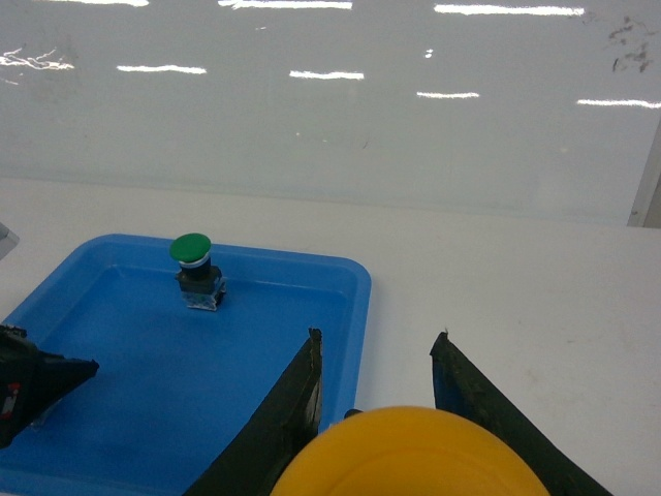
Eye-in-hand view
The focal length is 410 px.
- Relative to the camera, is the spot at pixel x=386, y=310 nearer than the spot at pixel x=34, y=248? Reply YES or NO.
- YES
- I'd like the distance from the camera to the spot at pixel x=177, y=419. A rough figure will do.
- 332 millimeters
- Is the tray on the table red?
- No, the tray on the table is blue.
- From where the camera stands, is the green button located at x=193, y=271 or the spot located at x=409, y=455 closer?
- the spot located at x=409, y=455
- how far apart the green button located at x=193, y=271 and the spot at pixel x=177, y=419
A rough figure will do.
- 128 millimeters
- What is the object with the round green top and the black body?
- It looks like a green push button switch.
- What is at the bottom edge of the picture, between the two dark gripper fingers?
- A rounded orange-yellow object
